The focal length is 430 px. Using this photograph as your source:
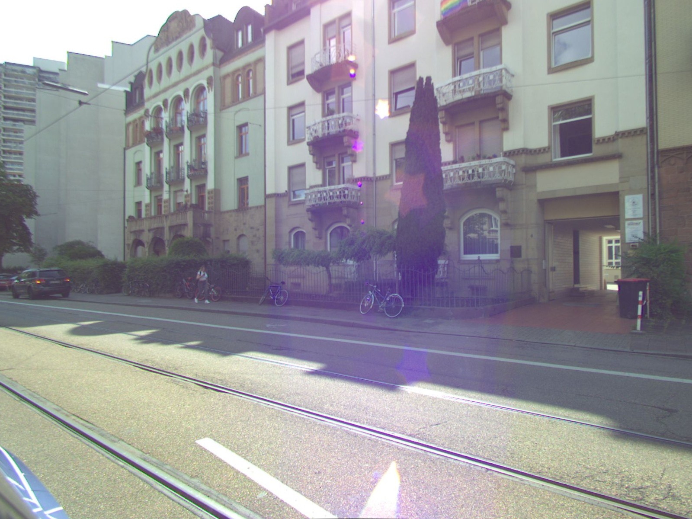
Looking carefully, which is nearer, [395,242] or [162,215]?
[395,242]

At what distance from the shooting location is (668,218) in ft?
44.8

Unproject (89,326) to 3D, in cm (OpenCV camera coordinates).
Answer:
(-707, 179, 1219)

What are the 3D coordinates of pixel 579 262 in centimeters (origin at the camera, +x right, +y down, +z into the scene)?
(1190, 14, 2158)

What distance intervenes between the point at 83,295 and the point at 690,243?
30946mm

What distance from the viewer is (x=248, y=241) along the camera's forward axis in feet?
91.7

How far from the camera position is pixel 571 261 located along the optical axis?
20083 millimetres

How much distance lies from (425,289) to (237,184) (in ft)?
62.6

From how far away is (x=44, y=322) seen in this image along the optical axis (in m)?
13.3

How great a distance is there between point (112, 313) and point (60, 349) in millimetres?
8098

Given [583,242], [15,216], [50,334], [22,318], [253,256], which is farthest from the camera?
[15,216]

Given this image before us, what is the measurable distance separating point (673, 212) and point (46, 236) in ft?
224

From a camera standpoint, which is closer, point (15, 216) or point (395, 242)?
point (395, 242)

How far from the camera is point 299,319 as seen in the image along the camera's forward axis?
1314 cm

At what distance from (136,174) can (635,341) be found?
131ft

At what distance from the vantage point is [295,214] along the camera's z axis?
25.2 meters

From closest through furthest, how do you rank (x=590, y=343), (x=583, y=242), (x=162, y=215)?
(x=590, y=343)
(x=583, y=242)
(x=162, y=215)

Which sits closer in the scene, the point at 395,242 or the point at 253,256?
the point at 395,242

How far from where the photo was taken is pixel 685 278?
13.2m

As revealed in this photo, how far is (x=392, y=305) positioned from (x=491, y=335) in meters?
3.67

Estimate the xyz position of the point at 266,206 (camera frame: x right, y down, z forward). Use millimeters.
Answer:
(-4801, -3164, 26416)

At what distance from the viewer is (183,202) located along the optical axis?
106 feet

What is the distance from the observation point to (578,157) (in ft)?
50.9
